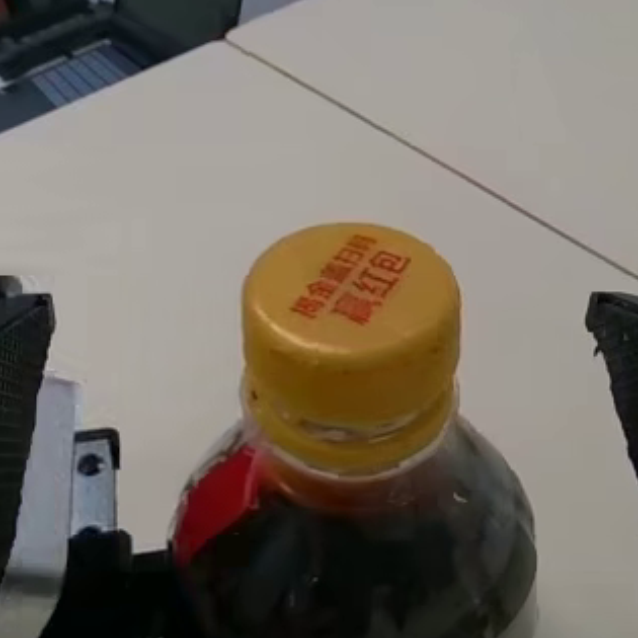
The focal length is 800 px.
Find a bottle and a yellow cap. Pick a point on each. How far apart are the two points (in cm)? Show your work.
Bottle: pixel (355, 501), depth ~ 10.5 cm
Yellow cap: pixel (351, 308), depth ~ 9.0 cm
Difference in the image plane ~ 2.7 cm
Depth difference = 10.5 - 9.0 = 1.5 cm
Total distance = sqrt(difference in the image plane**2 + depth difference**2) = sqrt(2.7**2 + 1.5**2) = 3.1 cm
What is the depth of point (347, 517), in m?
0.107
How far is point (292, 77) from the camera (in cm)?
59.9
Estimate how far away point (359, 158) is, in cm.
48.0
